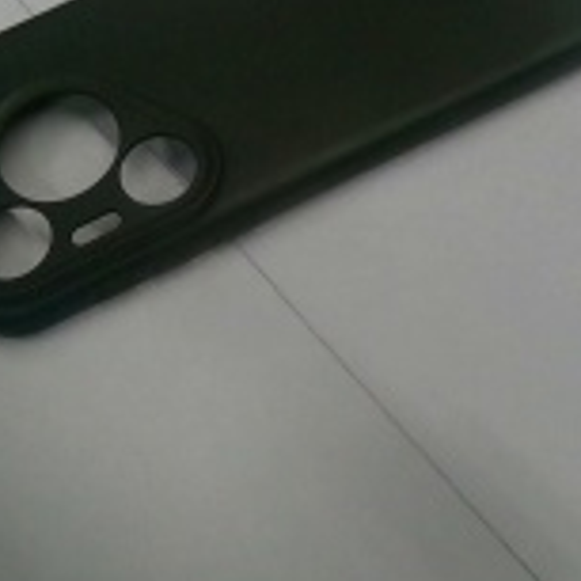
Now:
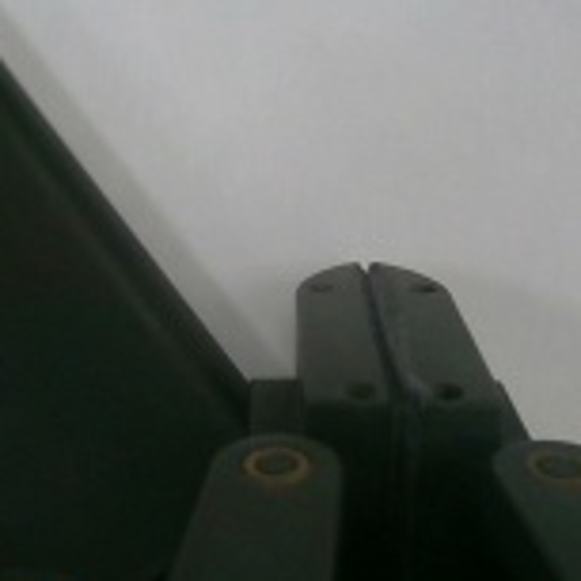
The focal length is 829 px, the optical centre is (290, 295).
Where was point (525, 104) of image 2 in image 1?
out of view
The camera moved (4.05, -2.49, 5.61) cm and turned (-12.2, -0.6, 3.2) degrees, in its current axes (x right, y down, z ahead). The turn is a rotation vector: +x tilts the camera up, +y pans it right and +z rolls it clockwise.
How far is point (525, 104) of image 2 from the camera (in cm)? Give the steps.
In image 1: out of view, so can't triangulate
Depth ≈ 11.6 cm
